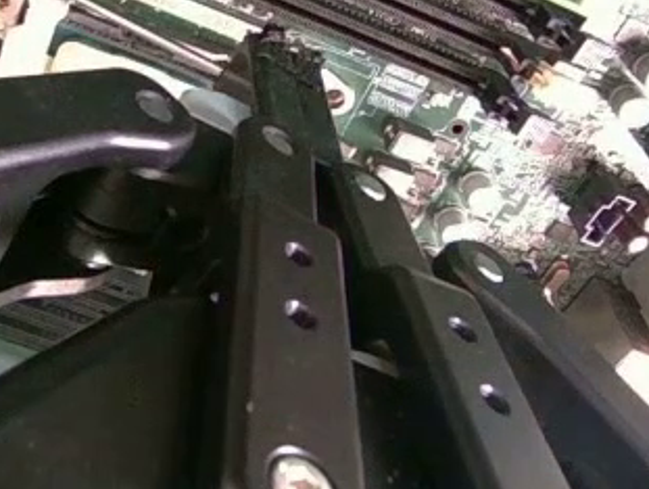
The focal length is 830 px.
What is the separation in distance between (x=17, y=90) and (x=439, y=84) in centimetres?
12.7

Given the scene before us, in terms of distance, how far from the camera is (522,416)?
8.9 cm

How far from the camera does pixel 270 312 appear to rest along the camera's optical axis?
82 millimetres

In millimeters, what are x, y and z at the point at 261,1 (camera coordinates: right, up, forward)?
(-14, 54, 180)

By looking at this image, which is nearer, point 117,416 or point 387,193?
point 117,416

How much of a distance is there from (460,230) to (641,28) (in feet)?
0.21

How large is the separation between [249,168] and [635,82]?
130mm

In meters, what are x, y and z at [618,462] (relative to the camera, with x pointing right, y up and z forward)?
(0.033, -0.024, 0.103)

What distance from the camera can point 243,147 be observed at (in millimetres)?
115

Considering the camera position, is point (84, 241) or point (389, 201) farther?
point (389, 201)

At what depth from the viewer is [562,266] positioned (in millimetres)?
236

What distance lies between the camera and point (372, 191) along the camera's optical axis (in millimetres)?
127

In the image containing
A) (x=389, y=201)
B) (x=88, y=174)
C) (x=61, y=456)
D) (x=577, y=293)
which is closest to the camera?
(x=61, y=456)

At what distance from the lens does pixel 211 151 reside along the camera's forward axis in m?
0.12

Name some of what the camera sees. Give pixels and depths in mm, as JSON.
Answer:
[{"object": "socket", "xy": [36, 7], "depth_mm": 174}]

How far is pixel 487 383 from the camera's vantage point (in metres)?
0.09

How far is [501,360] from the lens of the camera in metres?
0.10
